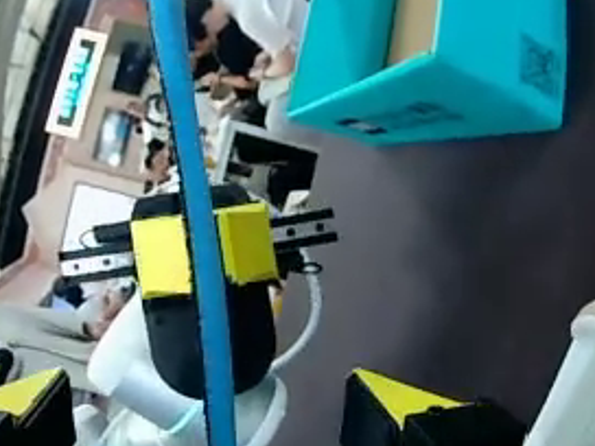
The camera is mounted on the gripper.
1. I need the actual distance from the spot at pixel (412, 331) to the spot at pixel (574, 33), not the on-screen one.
About 336 millimeters.
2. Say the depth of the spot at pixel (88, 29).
5983 millimeters, roughly.
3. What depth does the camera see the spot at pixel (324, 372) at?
648 millimeters from the camera.
